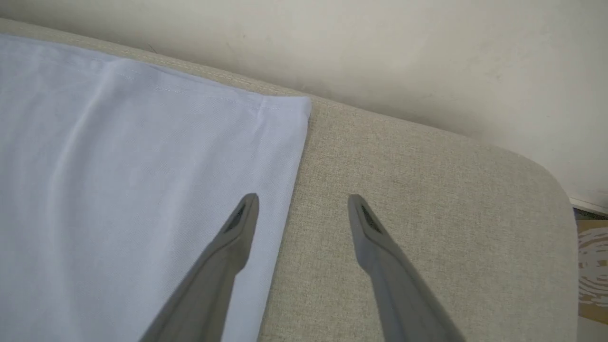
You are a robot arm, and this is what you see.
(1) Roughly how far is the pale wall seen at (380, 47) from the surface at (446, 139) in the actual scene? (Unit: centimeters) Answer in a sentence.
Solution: That's roughly 13.0 cm.
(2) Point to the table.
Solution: (428, 213)
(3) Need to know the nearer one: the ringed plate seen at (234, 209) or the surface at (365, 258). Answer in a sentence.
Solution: This image doesn't seem to have a ringed plate in it.
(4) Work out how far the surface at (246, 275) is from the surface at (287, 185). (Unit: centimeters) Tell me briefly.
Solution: approx 8.1 cm
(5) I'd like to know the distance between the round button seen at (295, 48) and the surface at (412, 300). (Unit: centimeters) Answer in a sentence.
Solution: There isn't a round button in this view.
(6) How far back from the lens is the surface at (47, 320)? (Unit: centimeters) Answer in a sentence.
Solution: That's 15.9 cm.
